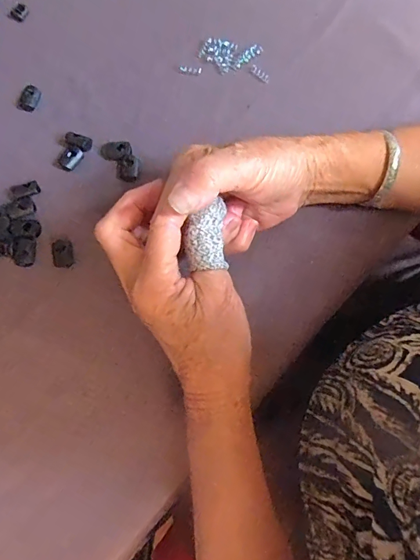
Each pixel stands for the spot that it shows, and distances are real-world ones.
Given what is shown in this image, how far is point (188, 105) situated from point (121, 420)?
265mm

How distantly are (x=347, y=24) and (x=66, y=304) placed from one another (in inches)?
13.92

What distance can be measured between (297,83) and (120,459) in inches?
13.40

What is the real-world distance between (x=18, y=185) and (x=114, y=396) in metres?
0.185

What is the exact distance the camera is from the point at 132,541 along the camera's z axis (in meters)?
0.261

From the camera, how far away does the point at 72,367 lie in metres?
0.290

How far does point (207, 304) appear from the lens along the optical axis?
227 mm

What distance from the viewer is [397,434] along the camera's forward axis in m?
0.261

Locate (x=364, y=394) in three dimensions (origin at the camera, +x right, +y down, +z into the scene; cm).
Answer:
(11.1, 8.2, 28.9)

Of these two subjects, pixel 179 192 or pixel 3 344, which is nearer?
pixel 179 192

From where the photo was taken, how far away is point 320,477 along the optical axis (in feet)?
0.985

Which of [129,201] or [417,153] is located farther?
[417,153]

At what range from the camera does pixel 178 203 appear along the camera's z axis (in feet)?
0.697

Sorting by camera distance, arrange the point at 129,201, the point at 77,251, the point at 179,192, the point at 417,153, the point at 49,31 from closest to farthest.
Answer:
1. the point at 179,192
2. the point at 129,201
3. the point at 417,153
4. the point at 77,251
5. the point at 49,31

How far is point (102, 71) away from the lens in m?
0.360

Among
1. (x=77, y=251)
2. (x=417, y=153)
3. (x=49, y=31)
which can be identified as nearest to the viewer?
(x=417, y=153)

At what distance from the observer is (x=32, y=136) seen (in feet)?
1.121

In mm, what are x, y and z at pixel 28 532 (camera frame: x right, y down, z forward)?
(-120, 167, 266)

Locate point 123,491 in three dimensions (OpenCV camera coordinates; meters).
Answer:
(-0.058, 0.142, 0.269)

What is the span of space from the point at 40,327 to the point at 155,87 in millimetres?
227

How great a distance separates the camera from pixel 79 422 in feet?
0.919

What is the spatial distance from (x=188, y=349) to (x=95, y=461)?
118 millimetres

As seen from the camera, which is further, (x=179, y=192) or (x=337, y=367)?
(x=337, y=367)
